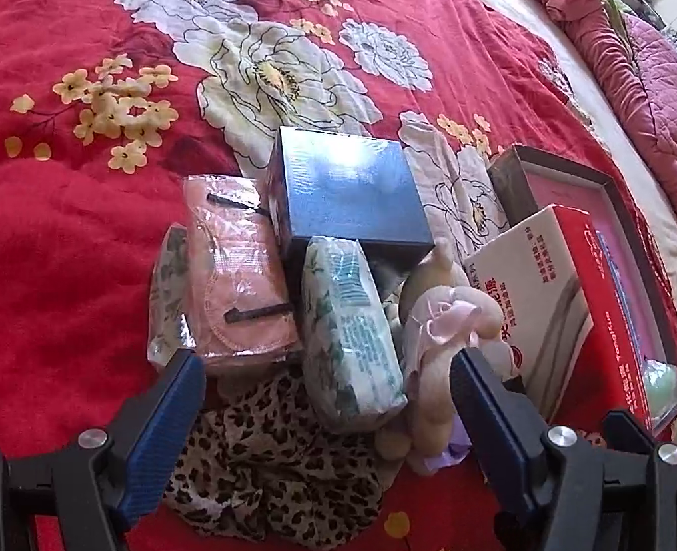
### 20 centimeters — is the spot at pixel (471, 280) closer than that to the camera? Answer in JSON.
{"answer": false}

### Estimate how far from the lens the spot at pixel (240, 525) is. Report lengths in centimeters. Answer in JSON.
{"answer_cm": 15.8}

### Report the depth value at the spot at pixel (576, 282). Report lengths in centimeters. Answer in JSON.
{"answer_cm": 21.2}

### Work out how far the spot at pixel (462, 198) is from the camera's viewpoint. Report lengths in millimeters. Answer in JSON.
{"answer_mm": 315}

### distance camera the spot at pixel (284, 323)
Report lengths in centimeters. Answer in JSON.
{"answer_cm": 17.1}

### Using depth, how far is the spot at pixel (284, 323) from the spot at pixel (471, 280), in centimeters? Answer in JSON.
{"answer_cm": 16.1}

